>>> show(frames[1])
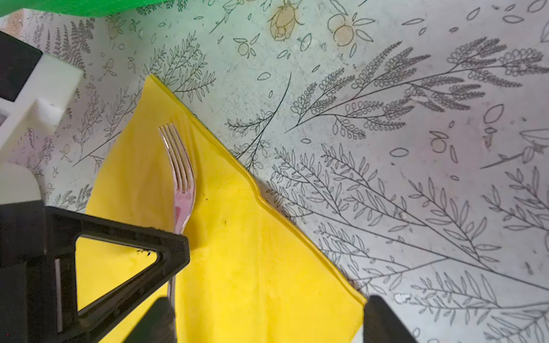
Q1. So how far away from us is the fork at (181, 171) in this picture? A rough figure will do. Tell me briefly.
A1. Approximately 226 mm.

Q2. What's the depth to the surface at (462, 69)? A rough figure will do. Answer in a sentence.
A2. It's about 145 mm away.

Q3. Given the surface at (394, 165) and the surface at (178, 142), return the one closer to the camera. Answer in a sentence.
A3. I'd say the surface at (394, 165).

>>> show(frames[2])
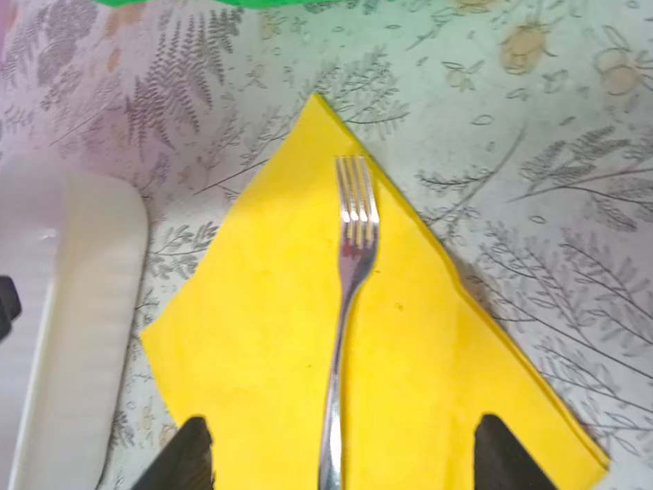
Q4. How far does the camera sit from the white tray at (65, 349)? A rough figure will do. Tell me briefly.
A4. Estimated at 311 mm.

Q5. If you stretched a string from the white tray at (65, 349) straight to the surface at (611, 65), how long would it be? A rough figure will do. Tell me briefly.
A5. Straight line: 329 mm.

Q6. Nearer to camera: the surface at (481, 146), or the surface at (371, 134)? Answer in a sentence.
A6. The nearer one is the surface at (481, 146).

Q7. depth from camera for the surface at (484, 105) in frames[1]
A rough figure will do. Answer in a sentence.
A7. I'd estimate 142 mm.

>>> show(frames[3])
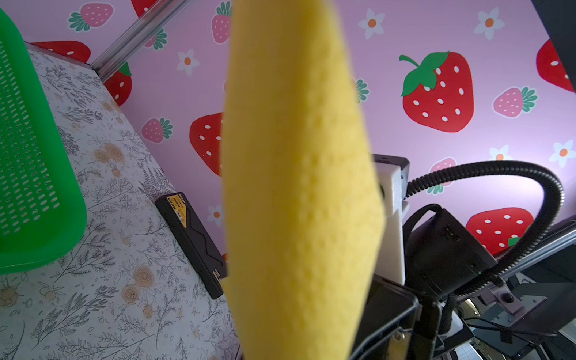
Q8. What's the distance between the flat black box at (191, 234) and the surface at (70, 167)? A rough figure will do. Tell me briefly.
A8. About 307 mm.

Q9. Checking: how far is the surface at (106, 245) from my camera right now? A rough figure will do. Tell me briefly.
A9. Around 385 mm.

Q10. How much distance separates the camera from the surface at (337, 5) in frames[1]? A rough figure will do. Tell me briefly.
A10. 172 mm or so.

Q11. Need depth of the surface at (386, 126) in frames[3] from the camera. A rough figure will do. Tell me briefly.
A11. 635 mm from the camera.

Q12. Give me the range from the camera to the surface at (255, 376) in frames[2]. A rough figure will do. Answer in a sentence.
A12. It's roughly 267 mm from the lens.

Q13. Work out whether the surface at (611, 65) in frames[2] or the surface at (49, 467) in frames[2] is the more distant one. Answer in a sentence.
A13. The surface at (49, 467) in frames[2] lies farther out.

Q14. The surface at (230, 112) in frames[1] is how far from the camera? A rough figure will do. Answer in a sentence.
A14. That's 211 mm.

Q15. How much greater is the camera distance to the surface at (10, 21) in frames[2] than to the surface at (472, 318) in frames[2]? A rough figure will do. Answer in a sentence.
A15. It's 460 mm deeper.

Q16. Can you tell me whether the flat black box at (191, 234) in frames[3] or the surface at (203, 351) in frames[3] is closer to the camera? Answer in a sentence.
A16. It looks like the surface at (203, 351) in frames[3] is nearer.

